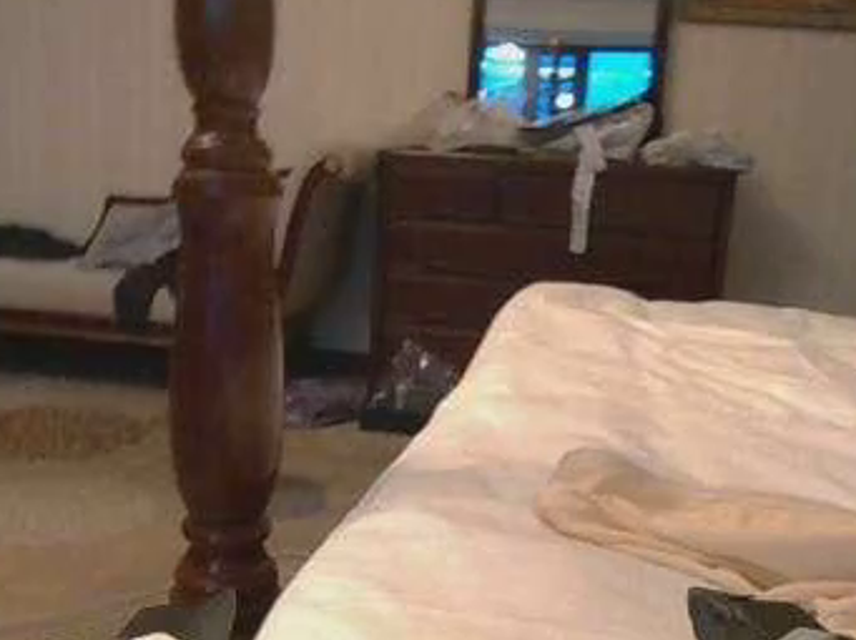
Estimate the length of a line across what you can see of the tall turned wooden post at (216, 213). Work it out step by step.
Real span ≈ 7.4 cm
Edges: (181, 213), (274, 213)
Span in pixels = 274 - 181 = 93 px
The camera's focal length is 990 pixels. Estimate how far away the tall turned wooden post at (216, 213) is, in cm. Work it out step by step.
Depth = focal length × real span / span in pixels = 990 × 7.4 / 93 = 78.8 cm
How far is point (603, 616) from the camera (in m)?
0.511
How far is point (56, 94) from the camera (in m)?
4.031
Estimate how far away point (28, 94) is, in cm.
405.3
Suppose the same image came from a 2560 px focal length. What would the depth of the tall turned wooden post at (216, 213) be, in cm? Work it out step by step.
Depth = focal length × real span / span in pixels = 2560 × 7.4 / 93 = 203.7 cm
